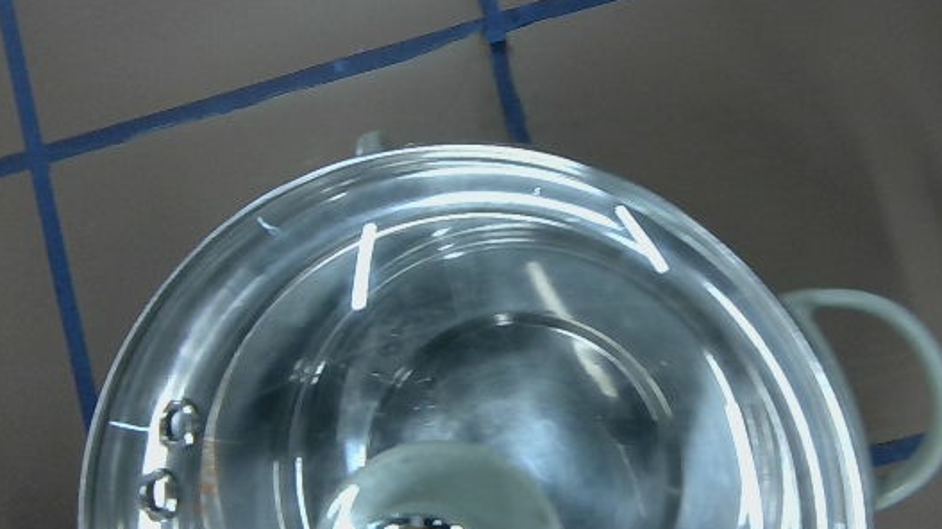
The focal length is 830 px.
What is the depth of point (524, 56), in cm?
39.3
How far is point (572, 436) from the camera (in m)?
0.35
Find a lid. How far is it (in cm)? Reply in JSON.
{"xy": [513, 304], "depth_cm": 33.8}
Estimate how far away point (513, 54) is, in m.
0.39
